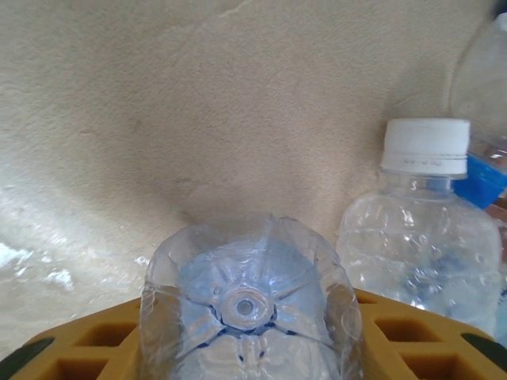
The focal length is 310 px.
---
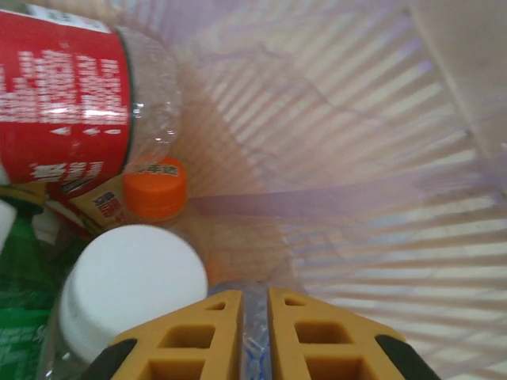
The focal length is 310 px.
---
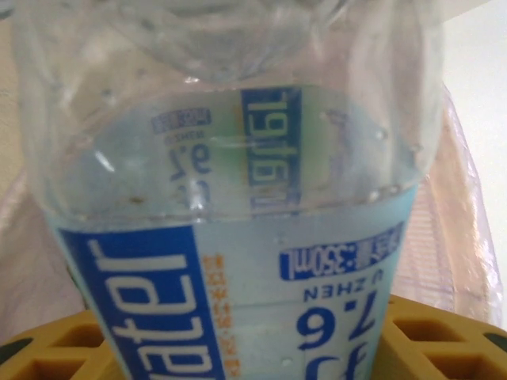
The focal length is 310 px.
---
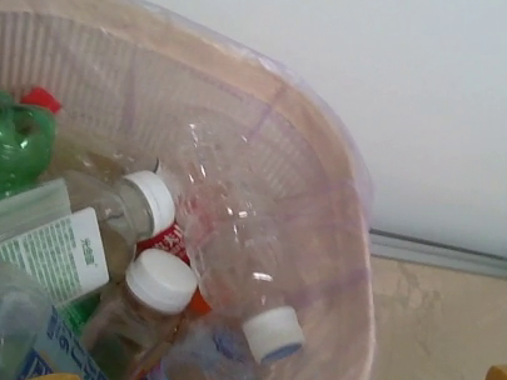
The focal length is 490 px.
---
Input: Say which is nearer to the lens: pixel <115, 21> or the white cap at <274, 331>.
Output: the white cap at <274, 331>
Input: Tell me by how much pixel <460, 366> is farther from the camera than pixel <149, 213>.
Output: 36.5 cm
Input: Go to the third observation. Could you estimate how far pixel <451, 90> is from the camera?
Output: 34.1 cm
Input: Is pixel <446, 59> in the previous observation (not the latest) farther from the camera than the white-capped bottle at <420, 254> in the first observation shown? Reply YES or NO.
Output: YES
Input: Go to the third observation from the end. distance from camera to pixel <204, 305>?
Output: 7.9 cm
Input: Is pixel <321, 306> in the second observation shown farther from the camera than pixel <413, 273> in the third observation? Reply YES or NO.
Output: NO
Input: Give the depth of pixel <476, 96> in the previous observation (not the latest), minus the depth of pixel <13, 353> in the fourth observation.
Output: 14.7 cm
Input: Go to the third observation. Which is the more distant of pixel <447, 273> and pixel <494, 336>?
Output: pixel <447, 273>
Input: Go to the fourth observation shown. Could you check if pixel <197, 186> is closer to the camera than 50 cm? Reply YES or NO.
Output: YES
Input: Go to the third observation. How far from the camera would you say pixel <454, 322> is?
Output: 6.7 cm
